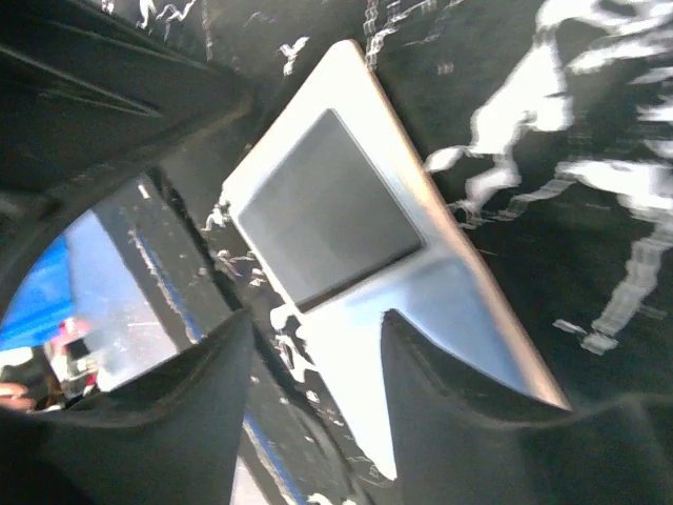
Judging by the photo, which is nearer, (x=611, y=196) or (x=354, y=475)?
(x=611, y=196)

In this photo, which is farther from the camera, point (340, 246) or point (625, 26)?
point (340, 246)

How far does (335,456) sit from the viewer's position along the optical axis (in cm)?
25.9

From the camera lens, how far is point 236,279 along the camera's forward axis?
0.257m

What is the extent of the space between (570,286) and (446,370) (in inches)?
2.11

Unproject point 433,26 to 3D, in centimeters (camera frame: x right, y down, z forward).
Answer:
(2.6, -6.0, 12.3)

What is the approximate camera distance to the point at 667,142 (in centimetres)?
9.7

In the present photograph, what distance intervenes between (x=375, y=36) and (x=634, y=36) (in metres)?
0.067

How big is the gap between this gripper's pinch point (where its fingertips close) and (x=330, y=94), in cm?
7.2

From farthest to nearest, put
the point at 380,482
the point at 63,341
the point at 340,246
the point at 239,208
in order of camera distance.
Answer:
the point at 63,341, the point at 380,482, the point at 239,208, the point at 340,246

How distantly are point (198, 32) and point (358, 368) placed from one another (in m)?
0.160

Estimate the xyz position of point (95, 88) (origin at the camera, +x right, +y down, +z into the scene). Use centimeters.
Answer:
(-6.9, -4.7, 12.8)

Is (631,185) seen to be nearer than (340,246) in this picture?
Yes

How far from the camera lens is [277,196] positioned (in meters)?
0.186

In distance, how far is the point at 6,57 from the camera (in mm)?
114

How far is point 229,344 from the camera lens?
106 millimetres

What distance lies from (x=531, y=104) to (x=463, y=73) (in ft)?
0.067

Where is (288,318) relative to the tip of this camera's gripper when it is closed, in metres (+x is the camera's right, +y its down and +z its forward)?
(-0.018, 0.013, 0.084)

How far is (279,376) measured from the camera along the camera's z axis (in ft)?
0.899

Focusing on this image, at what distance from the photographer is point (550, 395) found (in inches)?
5.42

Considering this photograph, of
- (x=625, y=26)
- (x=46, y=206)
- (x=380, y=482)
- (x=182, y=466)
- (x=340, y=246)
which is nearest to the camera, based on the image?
(x=182, y=466)

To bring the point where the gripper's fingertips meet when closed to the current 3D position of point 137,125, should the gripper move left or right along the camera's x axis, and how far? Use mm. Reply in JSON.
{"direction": "left", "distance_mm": 54}

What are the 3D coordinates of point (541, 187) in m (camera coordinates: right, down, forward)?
(0.053, -0.017, 0.119)

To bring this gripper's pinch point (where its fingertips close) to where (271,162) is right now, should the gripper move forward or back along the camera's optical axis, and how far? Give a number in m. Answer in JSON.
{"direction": "forward", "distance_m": 0.032}

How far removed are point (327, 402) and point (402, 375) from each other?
0.465ft

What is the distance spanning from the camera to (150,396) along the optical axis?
0.075 m

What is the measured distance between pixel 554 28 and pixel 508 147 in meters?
0.029
